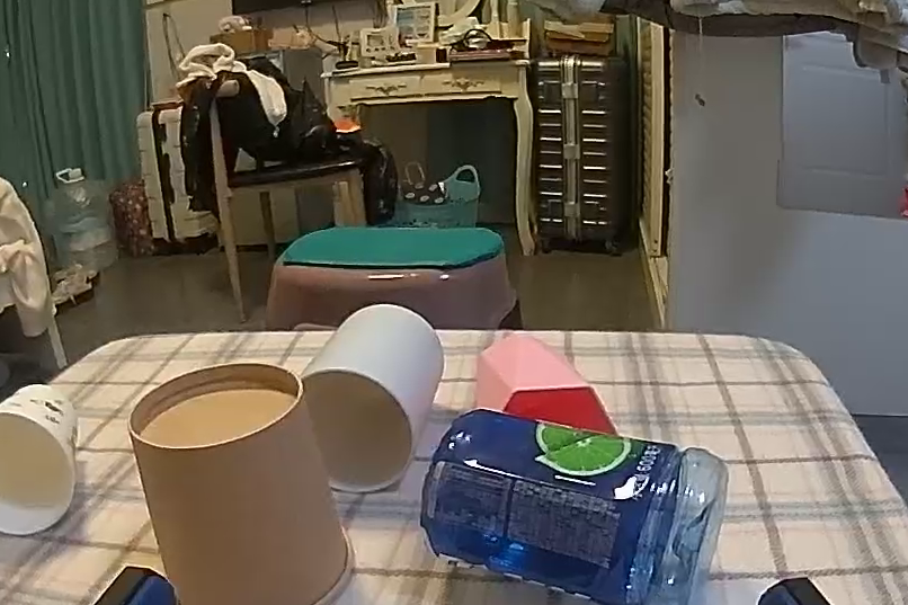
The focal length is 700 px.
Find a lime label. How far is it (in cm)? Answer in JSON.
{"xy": [572, 451], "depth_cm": 25.8}
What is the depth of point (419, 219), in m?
2.036
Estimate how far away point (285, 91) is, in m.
1.926
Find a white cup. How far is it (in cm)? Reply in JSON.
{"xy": [16, 451], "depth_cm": 30.6}
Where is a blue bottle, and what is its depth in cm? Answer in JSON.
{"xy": [616, 522], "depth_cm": 23.1}
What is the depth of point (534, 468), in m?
0.253
